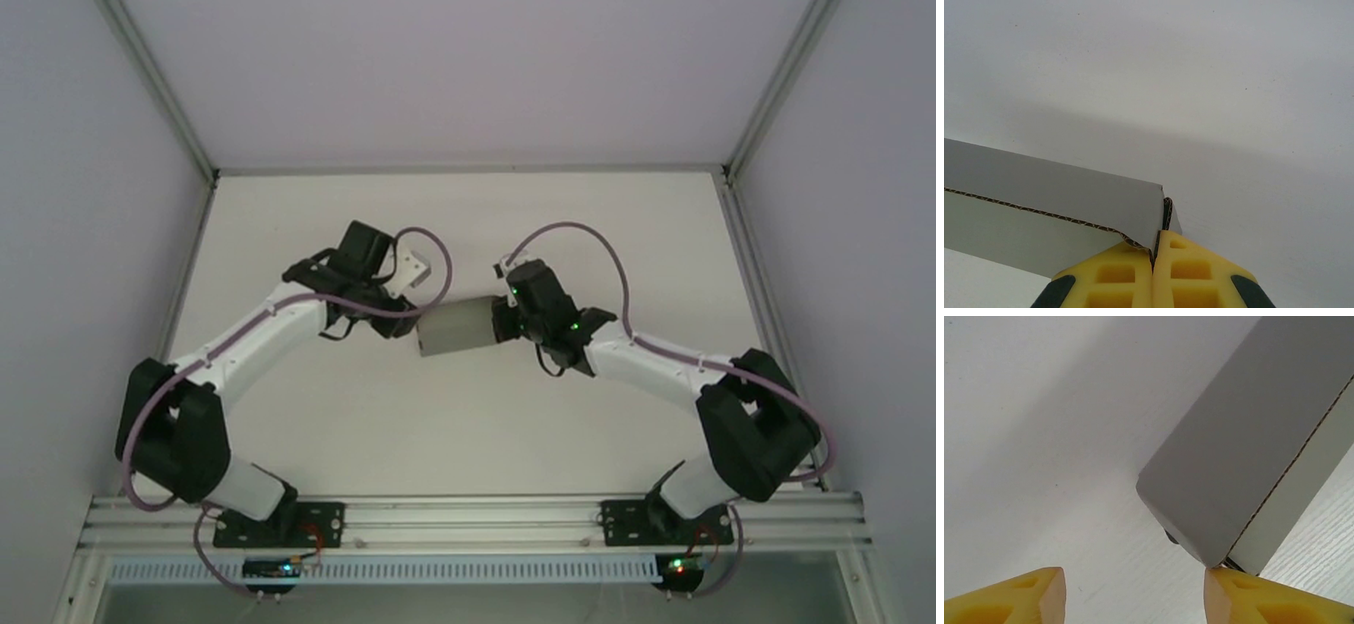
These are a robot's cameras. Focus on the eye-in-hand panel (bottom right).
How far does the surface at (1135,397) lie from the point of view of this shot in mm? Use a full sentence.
The estimated depth of the surface at (1135,397) from the camera is 214 millimetres.
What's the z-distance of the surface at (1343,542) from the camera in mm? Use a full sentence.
The camera sees the surface at (1343,542) at a depth of 216 millimetres.
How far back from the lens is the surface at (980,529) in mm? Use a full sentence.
The surface at (980,529) lies at roughly 206 millimetres from the camera.
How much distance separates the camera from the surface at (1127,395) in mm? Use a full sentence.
The image puts the surface at (1127,395) at a depth of 214 millimetres.
